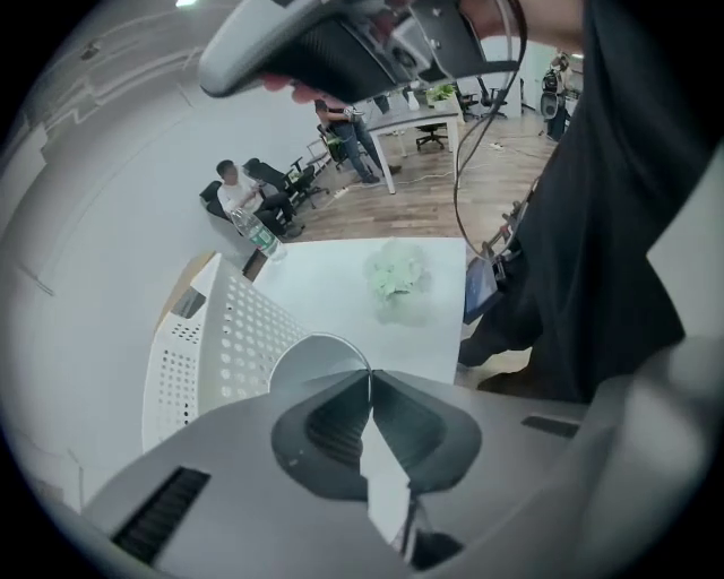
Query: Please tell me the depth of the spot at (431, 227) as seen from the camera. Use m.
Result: 1.377 m.
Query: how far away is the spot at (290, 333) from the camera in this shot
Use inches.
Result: 10.5 in.
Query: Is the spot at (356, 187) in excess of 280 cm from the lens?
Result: No.
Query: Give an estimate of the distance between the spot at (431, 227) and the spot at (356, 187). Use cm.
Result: 142.8 cm.
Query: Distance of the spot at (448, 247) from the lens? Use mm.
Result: 324 mm.
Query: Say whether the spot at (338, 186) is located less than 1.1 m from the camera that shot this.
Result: No.
